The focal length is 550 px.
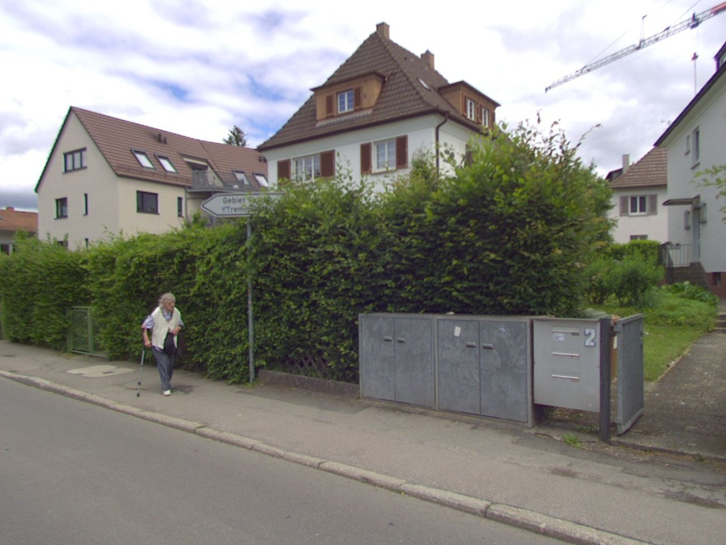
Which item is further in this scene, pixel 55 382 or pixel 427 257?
pixel 55 382

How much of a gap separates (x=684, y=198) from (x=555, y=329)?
68.6 ft

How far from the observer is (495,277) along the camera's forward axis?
6419 millimetres

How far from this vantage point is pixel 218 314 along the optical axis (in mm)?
9024

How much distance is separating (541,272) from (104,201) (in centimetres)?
3315

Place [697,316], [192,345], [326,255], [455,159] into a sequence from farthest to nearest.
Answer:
1. [697,316]
2. [192,345]
3. [326,255]
4. [455,159]

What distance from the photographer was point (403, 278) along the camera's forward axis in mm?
7454

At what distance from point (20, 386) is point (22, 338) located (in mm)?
7405

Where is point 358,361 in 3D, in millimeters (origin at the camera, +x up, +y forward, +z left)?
(-1173, 7388, 54)

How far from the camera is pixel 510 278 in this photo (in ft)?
20.5

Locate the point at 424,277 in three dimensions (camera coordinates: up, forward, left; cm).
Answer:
(-6, 706, -80)

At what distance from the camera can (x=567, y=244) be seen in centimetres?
612

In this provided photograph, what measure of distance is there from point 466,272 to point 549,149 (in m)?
1.64

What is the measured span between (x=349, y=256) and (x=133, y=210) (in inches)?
1179

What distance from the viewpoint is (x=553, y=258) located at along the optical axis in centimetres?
597

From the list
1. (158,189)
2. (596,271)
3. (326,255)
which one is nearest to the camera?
(596,271)

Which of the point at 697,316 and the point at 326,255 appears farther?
the point at 697,316

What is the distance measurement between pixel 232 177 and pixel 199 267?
114ft

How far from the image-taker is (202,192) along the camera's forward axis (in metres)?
37.0

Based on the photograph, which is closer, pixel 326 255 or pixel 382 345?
pixel 382 345

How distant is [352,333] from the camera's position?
24.2 feet

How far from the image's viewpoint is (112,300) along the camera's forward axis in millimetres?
11732

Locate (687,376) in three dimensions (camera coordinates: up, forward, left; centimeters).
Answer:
(-145, 779, -466)
